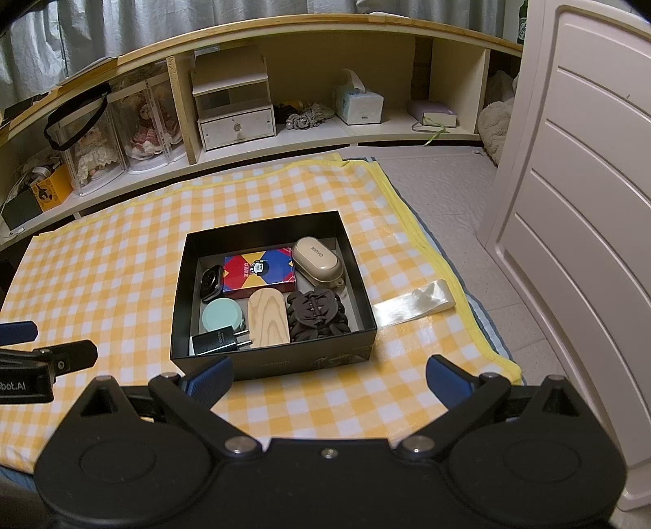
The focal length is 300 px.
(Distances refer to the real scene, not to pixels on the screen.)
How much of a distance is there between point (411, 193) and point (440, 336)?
0.303 m

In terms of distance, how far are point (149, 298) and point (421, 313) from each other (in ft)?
1.139

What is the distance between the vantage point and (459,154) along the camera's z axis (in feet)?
2.081

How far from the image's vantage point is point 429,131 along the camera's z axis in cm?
64.9

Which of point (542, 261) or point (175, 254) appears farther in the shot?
point (175, 254)

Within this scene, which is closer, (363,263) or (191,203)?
(363,263)

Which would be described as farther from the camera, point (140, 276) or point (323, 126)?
point (323, 126)

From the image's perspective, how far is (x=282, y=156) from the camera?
23.97 inches

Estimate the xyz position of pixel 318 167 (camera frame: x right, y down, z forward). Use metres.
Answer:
(-0.024, -0.202, 0.511)

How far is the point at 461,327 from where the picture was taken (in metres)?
0.325

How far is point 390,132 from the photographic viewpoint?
639mm

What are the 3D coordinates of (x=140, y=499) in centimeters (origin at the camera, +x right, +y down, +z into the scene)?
(-3.3, 3.7, 3.4)

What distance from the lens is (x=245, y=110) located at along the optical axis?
567mm

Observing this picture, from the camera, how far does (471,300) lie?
1.203 ft

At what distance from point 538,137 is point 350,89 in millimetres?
491

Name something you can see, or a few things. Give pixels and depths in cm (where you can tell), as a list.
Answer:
- clear plastic strip [411,305]
- beige case [317,258]: 35.6 cm
- smartwatch [212,280]: 35.5 cm
- colourful card box [258,270]: 36.8 cm
- yellow checked cloth [101,265]: 39.0 cm
- white cabinet door [577,203]: 24.8 cm

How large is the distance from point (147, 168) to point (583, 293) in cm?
82.7

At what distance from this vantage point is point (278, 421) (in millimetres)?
259
